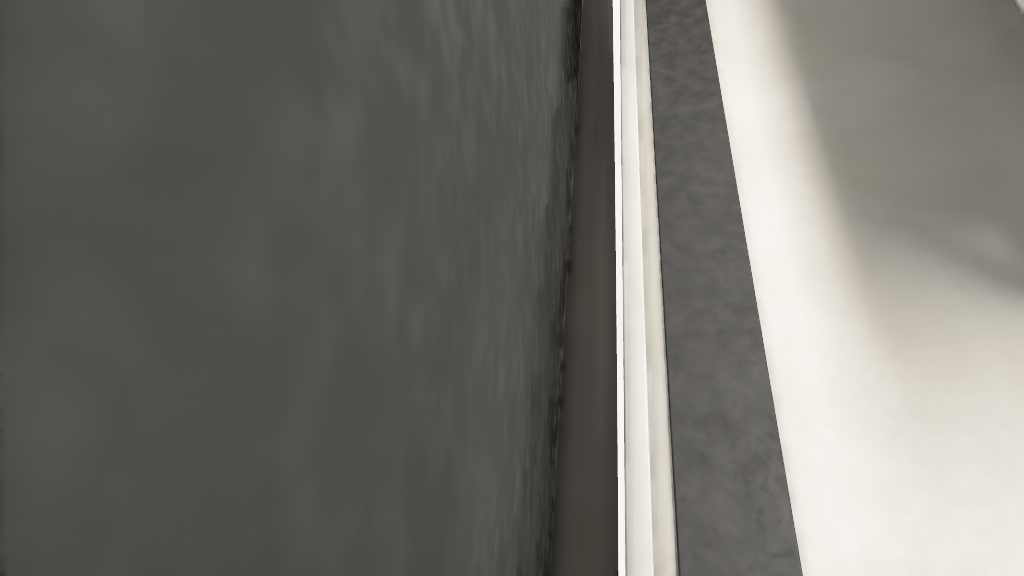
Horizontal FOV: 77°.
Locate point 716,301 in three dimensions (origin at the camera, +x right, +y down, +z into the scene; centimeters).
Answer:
(40.6, 2.7, 128.2)

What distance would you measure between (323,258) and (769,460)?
997mm

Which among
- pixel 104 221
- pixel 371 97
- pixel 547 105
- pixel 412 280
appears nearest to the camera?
pixel 104 221

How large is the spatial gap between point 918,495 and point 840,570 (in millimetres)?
183

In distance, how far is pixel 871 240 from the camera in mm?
1333

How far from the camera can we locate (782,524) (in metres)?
1.006

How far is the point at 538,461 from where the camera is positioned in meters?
0.917

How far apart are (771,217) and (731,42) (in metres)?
0.693

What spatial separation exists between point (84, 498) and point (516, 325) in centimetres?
60.2

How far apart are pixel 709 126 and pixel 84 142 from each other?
1622 mm

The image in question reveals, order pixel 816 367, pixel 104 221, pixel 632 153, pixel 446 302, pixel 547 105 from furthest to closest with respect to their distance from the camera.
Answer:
1. pixel 632 153
2. pixel 816 367
3. pixel 547 105
4. pixel 446 302
5. pixel 104 221

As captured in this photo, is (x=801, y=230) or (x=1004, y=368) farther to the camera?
(x=801, y=230)

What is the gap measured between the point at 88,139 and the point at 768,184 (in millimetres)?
1502

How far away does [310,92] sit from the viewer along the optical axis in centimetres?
25.4

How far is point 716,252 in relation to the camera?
136.0cm

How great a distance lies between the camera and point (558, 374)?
121.1 cm

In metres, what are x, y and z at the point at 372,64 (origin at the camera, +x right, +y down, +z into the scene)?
(-0.069, -0.110, 0.318)

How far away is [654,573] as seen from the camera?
995 mm

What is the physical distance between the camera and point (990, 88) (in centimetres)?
156.8

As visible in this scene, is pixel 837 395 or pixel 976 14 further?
pixel 976 14

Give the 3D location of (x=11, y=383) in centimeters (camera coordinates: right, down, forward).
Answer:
(-10.0, 1.9, 12.9)

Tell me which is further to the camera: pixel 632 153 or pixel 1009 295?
pixel 632 153

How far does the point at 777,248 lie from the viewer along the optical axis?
1.354 m
